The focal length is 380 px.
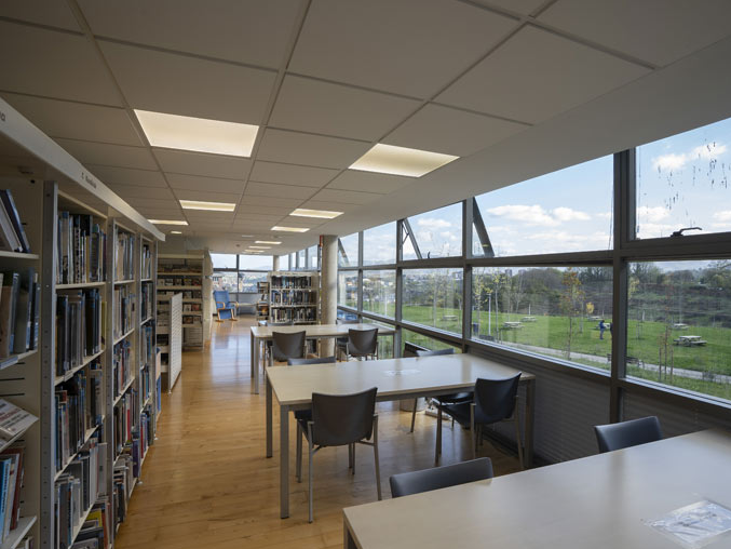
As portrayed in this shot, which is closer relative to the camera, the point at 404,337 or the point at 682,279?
the point at 682,279

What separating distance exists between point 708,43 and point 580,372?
2226 mm

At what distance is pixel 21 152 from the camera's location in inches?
46.4

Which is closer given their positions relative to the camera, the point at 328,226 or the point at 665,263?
the point at 665,263

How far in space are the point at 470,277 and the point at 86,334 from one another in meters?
3.46

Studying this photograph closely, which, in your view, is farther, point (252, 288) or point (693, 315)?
point (252, 288)

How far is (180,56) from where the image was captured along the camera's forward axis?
1461 mm

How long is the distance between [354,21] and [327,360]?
120 inches

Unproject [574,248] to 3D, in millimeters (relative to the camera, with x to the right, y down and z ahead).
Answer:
(1677, -211, 2931)

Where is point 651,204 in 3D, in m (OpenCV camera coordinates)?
(1.90, -0.46, 2.41)

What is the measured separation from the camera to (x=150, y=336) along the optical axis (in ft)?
12.0

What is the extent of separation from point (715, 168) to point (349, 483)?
3.24 metres

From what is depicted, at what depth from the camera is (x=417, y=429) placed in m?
3.99

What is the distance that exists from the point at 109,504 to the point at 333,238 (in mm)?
5578

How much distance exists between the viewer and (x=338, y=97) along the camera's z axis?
1.74 metres

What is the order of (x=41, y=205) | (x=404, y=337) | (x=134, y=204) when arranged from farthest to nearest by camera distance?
(x=404, y=337)
(x=134, y=204)
(x=41, y=205)

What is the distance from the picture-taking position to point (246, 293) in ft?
55.1

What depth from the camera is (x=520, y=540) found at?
3.82 feet

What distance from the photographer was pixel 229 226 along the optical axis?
6.57 meters

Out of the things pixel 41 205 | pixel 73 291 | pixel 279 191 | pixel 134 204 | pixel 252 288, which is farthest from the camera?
pixel 252 288

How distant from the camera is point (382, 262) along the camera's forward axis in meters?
6.85

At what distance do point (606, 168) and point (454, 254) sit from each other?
6.73 ft

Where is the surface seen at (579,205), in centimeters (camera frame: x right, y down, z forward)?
(173, -55, 296)
